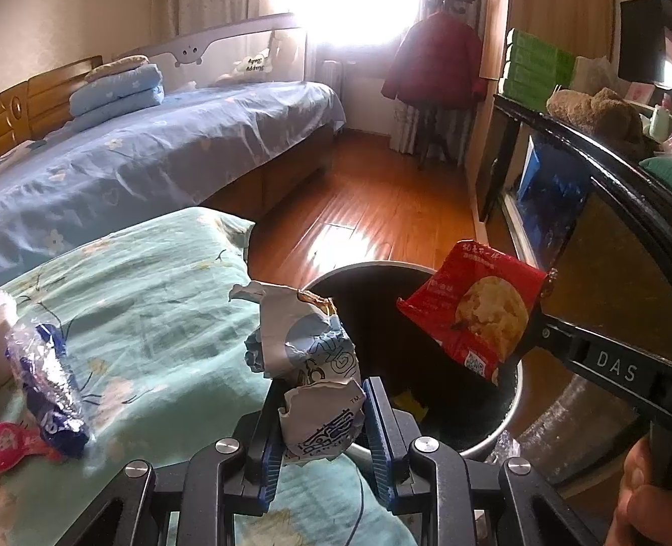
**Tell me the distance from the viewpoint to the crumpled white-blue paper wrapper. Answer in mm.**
94mm

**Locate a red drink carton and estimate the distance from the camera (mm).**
not visible

